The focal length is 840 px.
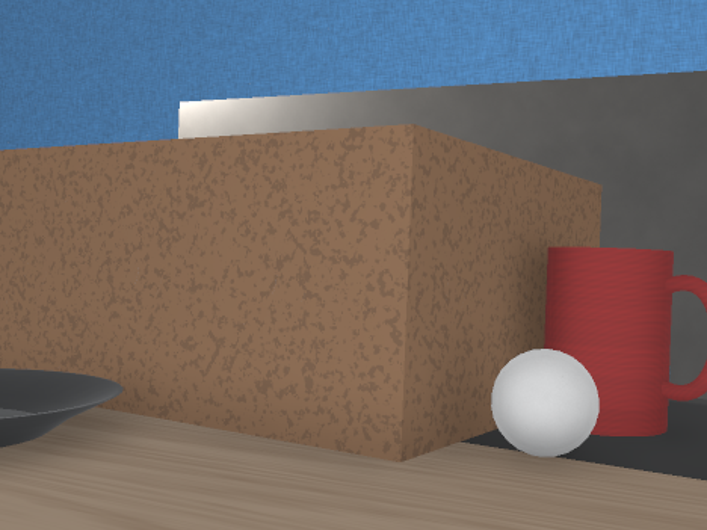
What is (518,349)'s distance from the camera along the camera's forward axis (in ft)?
1.763

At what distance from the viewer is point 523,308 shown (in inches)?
21.32

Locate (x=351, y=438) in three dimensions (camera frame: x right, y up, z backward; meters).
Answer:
(-0.001, -0.090, -0.436)

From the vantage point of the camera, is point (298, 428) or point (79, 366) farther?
point (79, 366)

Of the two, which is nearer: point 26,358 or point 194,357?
point 194,357

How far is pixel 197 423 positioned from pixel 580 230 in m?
0.318

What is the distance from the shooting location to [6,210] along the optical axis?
1.995 ft

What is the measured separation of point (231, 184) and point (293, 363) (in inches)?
4.34

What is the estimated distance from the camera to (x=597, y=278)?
0.504 m

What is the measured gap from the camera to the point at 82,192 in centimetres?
56.2

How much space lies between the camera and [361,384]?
43.3 cm

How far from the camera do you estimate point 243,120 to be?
130.8 centimetres

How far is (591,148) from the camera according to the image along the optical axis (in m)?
1.050

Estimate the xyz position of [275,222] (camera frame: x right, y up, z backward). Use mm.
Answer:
(-43, 24, -468)

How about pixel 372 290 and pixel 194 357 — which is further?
pixel 194 357

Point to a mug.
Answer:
[627, 331]

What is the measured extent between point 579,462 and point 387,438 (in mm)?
101

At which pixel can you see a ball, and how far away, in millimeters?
(544, 402), 415 millimeters

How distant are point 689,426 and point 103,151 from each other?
1.387ft
